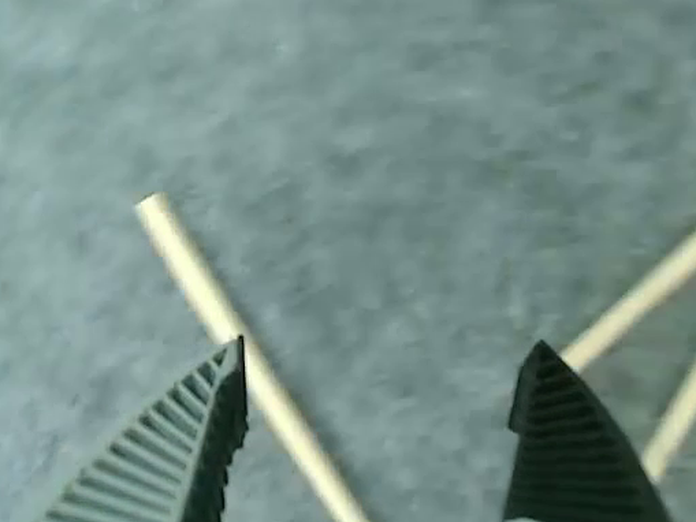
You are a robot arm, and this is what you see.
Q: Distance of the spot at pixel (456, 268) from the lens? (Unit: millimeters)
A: 155 millimeters
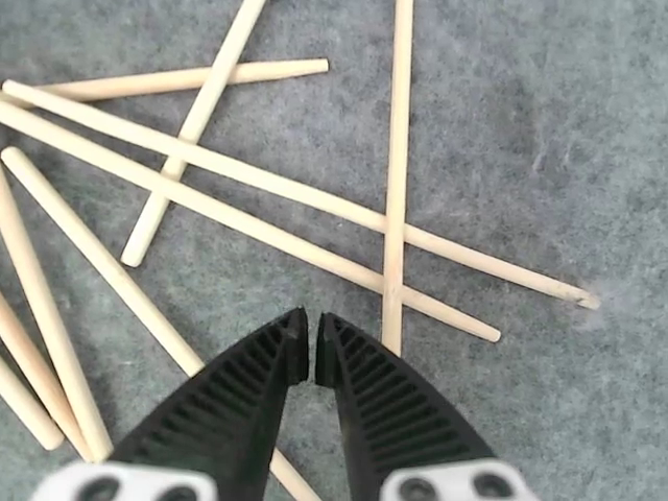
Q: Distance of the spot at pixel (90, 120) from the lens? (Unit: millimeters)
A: 133 millimeters
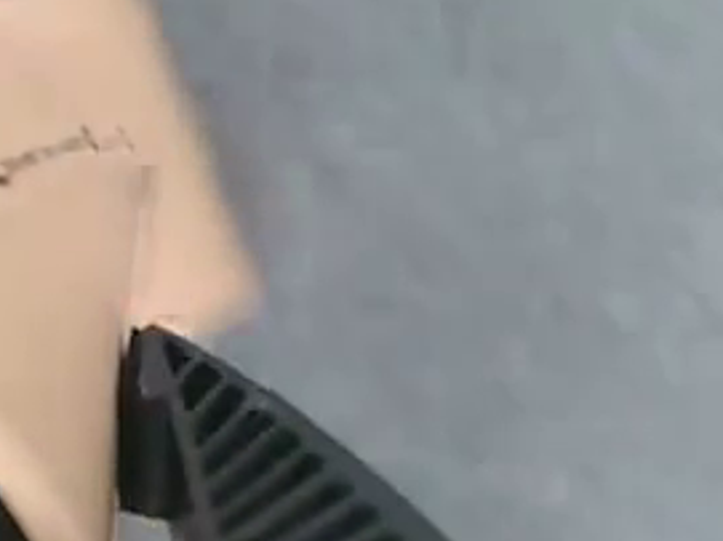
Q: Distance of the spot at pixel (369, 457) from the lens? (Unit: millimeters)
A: 334 millimeters
